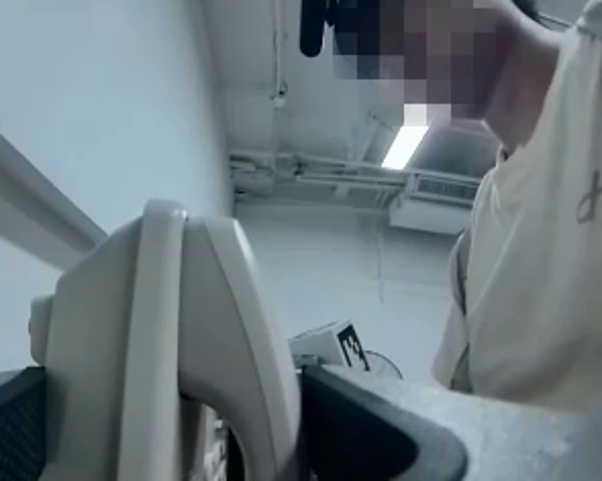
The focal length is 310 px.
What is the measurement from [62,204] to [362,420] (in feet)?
3.006

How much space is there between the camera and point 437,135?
272.7cm

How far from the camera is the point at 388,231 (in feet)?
11.586

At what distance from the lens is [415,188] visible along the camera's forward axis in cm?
293.1

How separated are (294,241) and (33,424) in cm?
328.8

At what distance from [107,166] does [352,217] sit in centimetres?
297.0

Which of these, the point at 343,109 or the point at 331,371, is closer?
the point at 331,371

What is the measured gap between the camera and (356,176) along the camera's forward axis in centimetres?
311.0

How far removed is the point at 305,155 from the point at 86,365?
2.865m

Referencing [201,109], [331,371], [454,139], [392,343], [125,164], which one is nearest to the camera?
[331,371]

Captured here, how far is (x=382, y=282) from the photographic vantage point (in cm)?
330.2

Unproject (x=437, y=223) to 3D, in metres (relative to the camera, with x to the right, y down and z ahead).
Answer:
(1.412, -0.164, 3.300)

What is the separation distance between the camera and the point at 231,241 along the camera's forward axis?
0.095m

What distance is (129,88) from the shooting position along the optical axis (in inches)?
34.51

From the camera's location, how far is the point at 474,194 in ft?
10.080

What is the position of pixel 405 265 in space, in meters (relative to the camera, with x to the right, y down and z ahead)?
(1.097, 0.267, 3.406)

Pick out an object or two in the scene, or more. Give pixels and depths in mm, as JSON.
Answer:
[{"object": "telephone", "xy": [158, 479], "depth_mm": 69}]

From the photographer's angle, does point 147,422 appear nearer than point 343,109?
Yes
